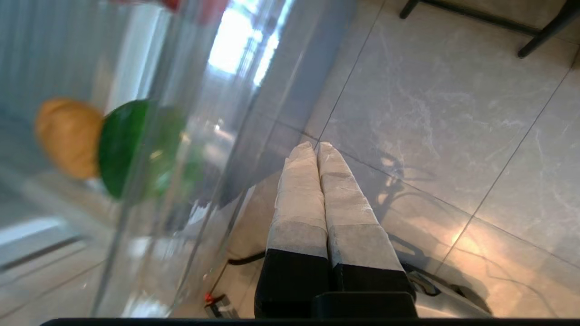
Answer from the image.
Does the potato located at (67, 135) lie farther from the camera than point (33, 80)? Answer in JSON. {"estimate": false}
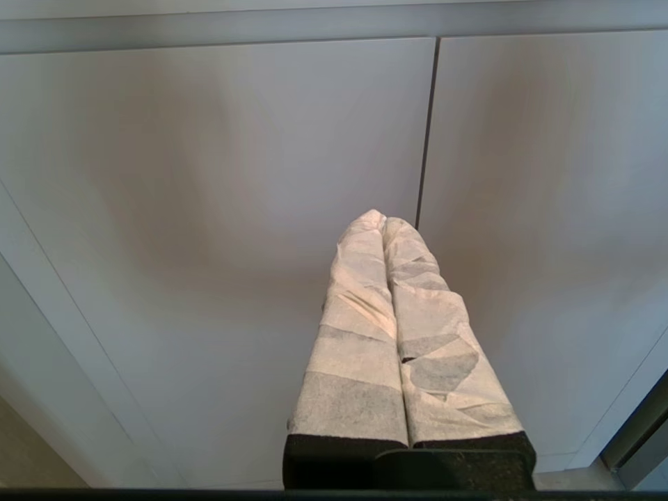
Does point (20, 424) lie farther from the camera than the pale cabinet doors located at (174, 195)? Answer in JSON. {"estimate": true}
